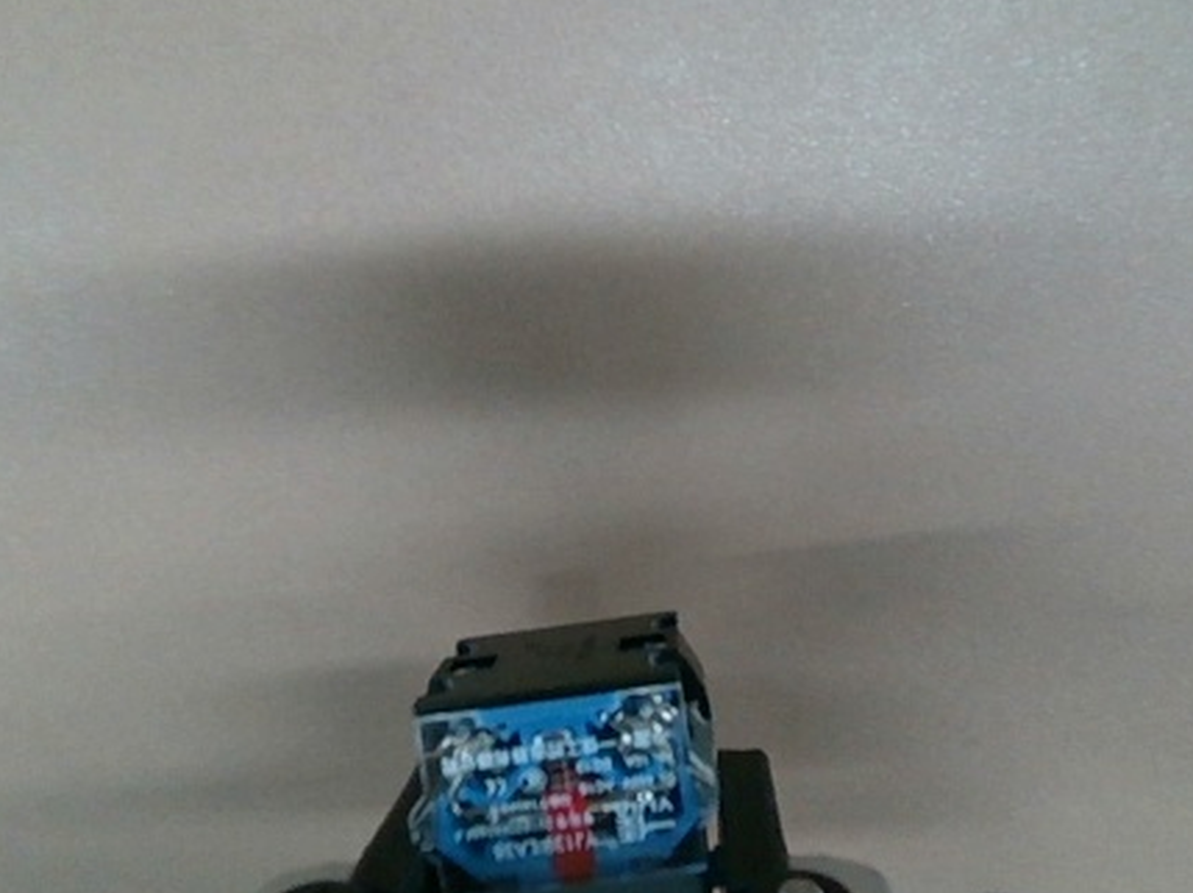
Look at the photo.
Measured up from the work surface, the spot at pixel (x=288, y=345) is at 0.0 cm.
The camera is 18.4 cm above the work surface.
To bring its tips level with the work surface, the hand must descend 3.4 cm.
